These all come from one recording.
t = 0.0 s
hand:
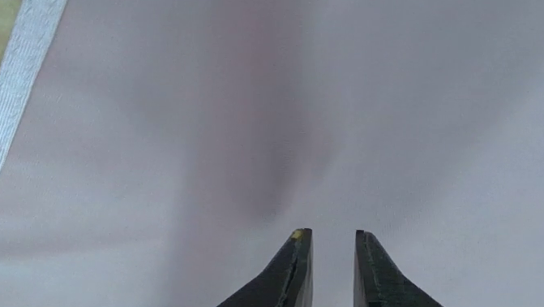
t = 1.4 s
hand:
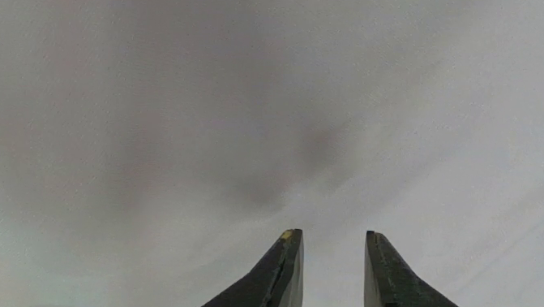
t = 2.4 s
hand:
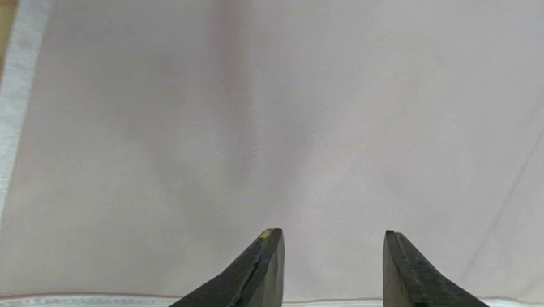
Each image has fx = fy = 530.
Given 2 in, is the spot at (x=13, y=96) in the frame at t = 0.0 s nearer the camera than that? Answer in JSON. {"answer": false}
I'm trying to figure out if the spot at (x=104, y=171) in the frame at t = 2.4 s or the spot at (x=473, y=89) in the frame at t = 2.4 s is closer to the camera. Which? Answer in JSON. {"answer": "spot at (x=104, y=171) in the frame at t = 2.4 s"}
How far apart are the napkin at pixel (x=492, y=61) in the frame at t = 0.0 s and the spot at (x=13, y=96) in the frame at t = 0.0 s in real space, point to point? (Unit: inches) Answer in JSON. {"answer_in": 5.2}
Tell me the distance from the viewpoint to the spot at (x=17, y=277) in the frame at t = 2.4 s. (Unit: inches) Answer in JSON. {"answer_in": 7.7}
